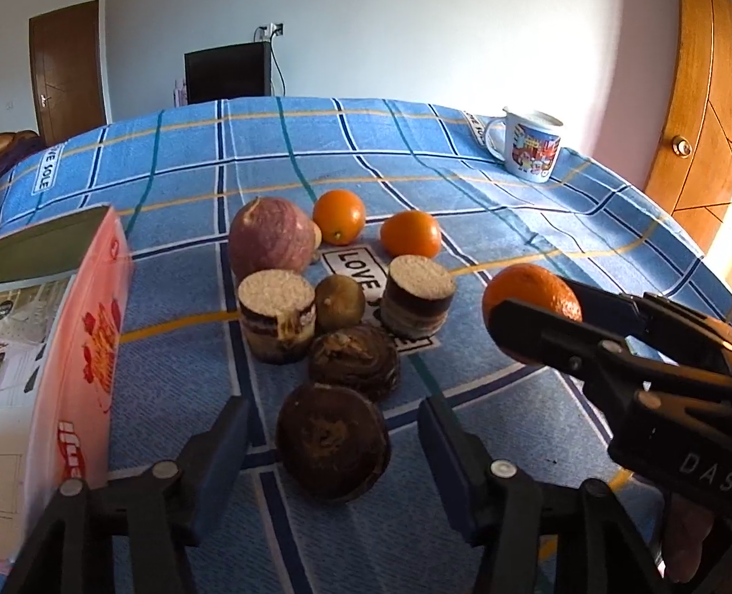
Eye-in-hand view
I want to know how far the dark brown round fruit located at column 334, row 441 is from the camera. A rough figure will do. Don't use digits.
ninety-seven millimetres

How far is it from the dark brown round fruit located at column 334, row 441 over to the point at column 334, row 282? A rough figure will do. Don't use digits.
seventy-nine millimetres

How far away from the viewer does the point at column 117, row 422 sit? A rough figure will do. Don't use digits.
one hundred seven millimetres

What is the depth value of the point at column 529, row 504? A rough figure will do. Don't use digits.
fifty-nine millimetres

From where this photo was taken, how far away is the point at column 334, row 282? A rough figure will do. Don't use digits.
one hundred fifty-seven millimetres

i need the depth for the point at column 515, row 448
A rough figure will do. Don't use digits.
one hundred twenty-four millimetres

